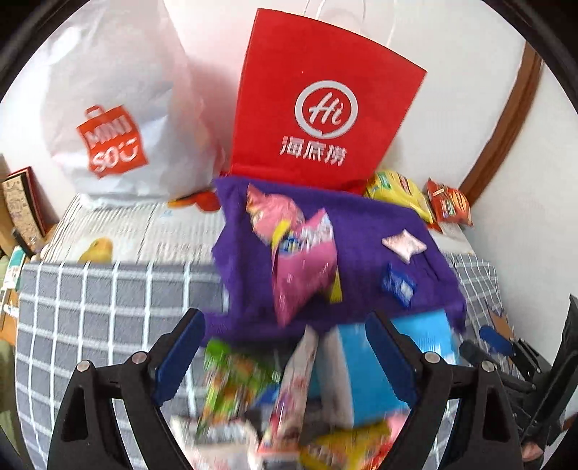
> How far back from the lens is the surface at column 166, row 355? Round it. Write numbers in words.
Seven centimetres
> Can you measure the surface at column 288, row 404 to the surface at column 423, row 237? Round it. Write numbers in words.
Thirty-five centimetres
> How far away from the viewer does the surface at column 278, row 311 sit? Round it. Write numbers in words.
Twenty centimetres
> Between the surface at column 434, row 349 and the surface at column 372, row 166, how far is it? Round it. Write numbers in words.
Twenty-seven centimetres
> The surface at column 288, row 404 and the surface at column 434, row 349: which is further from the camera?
The surface at column 434, row 349
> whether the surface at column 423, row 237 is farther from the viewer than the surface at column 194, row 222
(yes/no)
Yes
